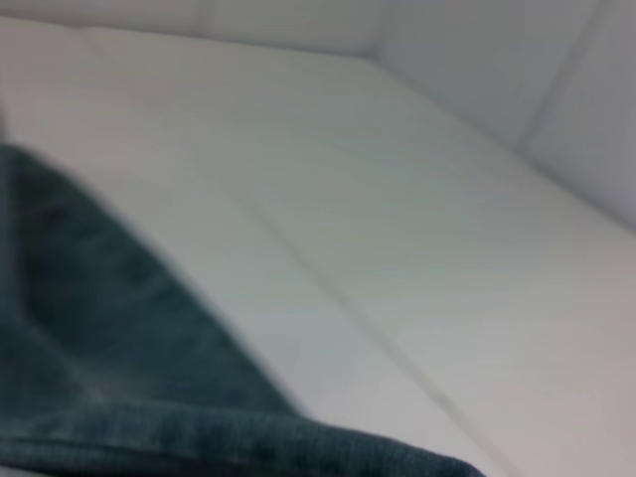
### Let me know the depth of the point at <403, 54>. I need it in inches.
45.7 inches, roughly.

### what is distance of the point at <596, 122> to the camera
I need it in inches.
Around 36.0 inches.

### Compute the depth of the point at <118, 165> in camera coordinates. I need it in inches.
I'd say 22.4 inches.

